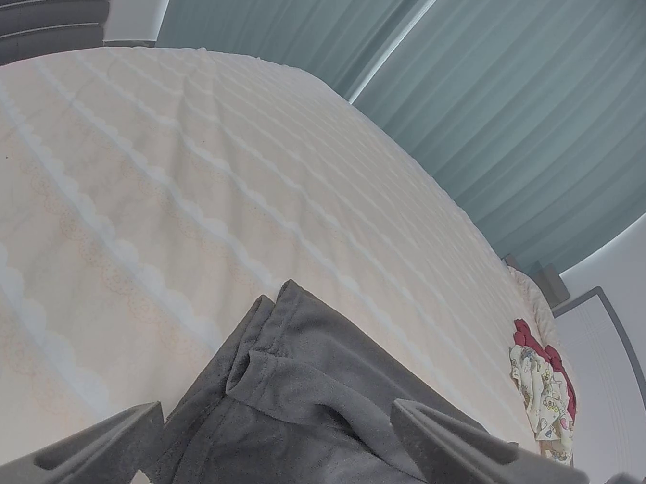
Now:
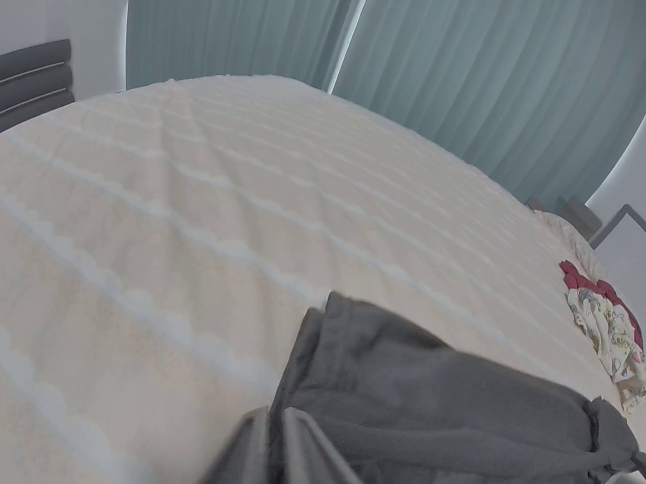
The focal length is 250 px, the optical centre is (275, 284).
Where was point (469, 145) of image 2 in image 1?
[465, 189]
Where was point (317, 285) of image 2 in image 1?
[276, 275]
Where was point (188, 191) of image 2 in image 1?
[189, 165]
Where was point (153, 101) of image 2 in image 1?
[180, 66]
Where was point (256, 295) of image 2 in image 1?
[223, 270]
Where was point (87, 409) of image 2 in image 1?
[64, 327]
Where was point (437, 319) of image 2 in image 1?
[372, 331]
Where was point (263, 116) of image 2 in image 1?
[278, 111]
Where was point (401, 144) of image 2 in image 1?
[399, 171]
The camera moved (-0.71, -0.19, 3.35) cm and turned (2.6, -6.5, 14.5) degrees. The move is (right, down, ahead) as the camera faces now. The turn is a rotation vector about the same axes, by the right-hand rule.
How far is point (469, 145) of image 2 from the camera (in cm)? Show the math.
Match in image 1: (465, 189)
Lens distortion: too large to triangulate
Depth by eye ~ 107.7 cm
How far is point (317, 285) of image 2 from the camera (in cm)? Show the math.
Match in image 1: (276, 275)
Lens distortion: small
Corrected for the turn = (276, 275) rotated by (-2.6, 6.5, -14.5) degrees = (303, 283)
Disparity in x = 303 - 317 = -14 px
Pixels from centre = 303 - 275 = 28 px
Depth = (focal length * move right - pixels from centre * move ahead) / disparity = (250 * (-0.71) - 28 * 3.35) / (-14) = (-177.5 - 93.8) / (-14) = -271.3 / (-14) = 19.4 cm
